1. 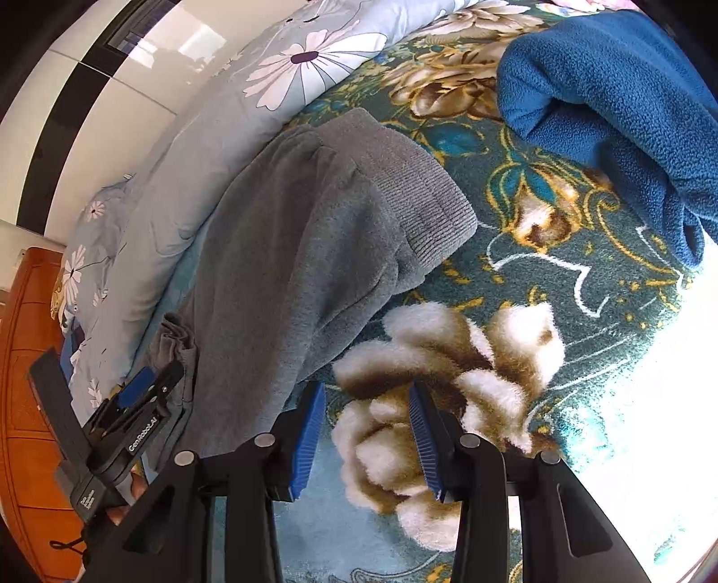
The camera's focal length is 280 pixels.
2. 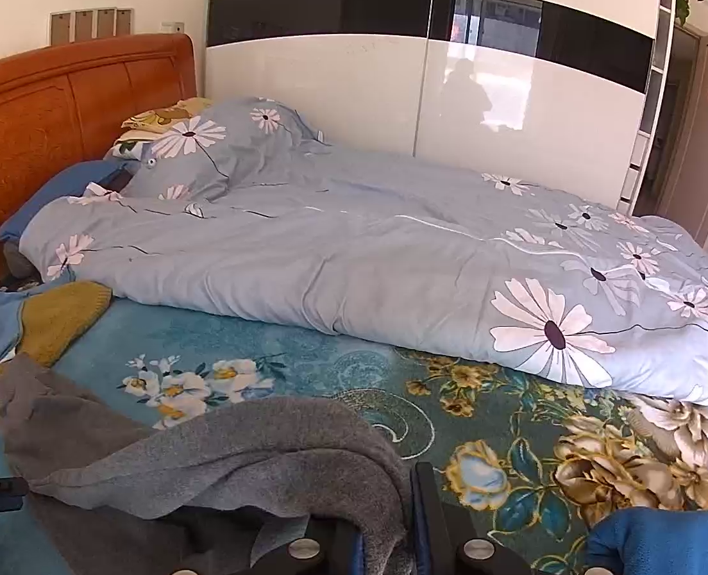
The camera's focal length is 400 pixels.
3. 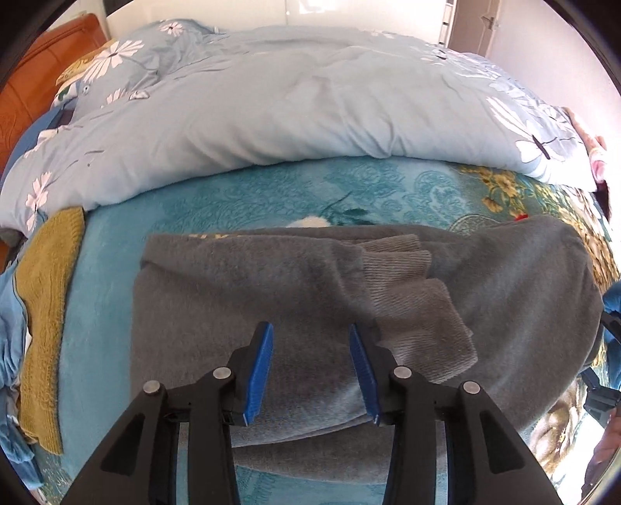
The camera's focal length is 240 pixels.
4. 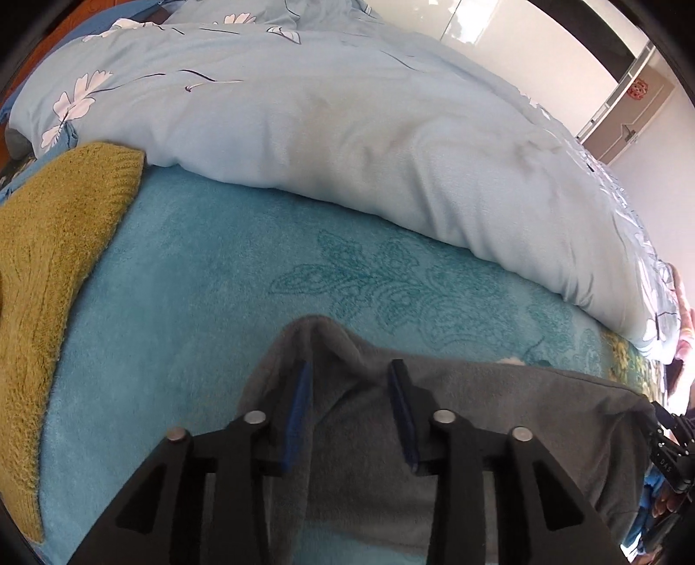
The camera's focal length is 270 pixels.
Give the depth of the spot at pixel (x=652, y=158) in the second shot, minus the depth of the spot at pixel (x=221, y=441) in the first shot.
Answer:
260.7 centimetres
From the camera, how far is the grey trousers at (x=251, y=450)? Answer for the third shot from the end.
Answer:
10.5 centimetres
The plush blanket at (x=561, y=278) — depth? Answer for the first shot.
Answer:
12.6 centimetres
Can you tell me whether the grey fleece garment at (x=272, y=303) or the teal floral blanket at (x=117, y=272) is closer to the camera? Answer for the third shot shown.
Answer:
The grey fleece garment
